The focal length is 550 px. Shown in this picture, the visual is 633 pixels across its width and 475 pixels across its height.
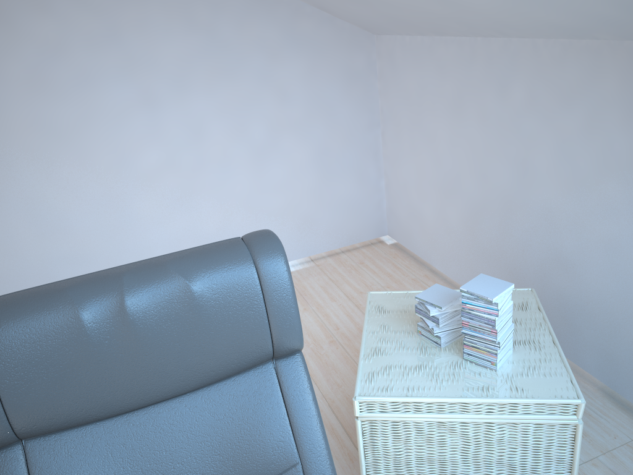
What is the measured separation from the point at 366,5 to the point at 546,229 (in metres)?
1.47

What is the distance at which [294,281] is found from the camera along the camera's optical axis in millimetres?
3797

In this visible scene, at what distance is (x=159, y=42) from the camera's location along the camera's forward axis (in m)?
3.20

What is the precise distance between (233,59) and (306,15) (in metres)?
0.54

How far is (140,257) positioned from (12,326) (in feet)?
8.28

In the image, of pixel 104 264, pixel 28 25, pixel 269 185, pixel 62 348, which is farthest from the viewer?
pixel 269 185

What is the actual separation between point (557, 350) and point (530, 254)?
83 cm

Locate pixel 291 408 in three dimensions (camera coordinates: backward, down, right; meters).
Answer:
(-1.28, 0.40, -0.06)

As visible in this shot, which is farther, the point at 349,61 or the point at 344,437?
the point at 349,61

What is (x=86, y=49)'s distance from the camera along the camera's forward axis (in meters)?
3.07

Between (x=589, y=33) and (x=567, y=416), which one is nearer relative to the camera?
(x=567, y=416)

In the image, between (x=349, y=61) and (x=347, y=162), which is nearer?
(x=349, y=61)

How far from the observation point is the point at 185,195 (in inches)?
140

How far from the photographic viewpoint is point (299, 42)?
349 centimetres

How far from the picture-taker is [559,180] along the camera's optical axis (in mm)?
2420

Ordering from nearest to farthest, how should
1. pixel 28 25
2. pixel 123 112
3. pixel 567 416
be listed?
pixel 567 416 < pixel 28 25 < pixel 123 112

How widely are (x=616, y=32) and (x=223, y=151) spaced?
2330 mm

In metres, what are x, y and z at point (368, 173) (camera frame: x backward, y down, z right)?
(-3.99, -0.47, 0.38)

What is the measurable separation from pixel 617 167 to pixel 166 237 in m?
2.62

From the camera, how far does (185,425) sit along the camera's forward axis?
124 centimetres

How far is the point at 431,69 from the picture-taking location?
3.13 metres

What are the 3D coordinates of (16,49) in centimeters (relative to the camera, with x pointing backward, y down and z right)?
(-295, -101, -161)

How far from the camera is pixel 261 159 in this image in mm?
3660
